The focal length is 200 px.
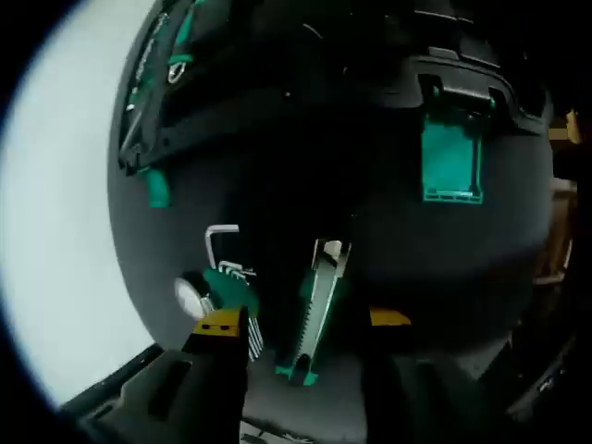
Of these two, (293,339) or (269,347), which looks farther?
(269,347)

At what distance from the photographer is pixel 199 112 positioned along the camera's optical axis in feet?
0.294

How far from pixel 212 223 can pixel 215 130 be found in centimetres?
8.3

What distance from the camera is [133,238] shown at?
23.6 cm

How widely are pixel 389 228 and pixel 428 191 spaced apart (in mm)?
30

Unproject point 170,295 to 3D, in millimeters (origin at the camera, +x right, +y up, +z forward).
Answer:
(-179, -102, 215)

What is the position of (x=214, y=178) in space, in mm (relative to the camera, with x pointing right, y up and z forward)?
(-67, 33, 139)

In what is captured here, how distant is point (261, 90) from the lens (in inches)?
2.89

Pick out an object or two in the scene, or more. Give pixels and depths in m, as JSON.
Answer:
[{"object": "toolbox", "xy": [306, 111], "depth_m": 0.069}, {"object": "small saw", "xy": [316, 309], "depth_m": 0.115}, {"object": "green latch", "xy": [452, 162], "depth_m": 0.074}]

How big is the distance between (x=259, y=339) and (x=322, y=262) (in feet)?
0.372

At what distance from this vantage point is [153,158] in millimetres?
117

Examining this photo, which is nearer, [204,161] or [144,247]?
[204,161]

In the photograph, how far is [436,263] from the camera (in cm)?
9.3

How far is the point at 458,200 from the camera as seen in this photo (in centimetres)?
7.6

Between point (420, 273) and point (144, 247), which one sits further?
point (144, 247)

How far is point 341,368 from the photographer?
134 millimetres

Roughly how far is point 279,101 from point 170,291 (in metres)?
0.262

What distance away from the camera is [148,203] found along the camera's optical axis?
0.191m
